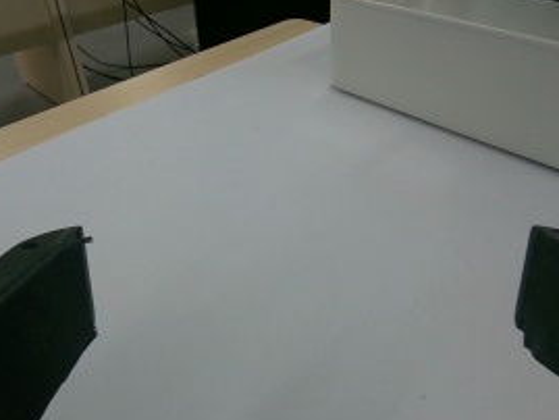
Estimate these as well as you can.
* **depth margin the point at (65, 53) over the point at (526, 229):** 127.8 centimeters
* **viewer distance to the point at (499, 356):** 23.5 centimeters
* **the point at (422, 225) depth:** 31.2 centimeters
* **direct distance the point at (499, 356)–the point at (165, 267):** 19.5 centimeters
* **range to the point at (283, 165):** 36.6 centimeters
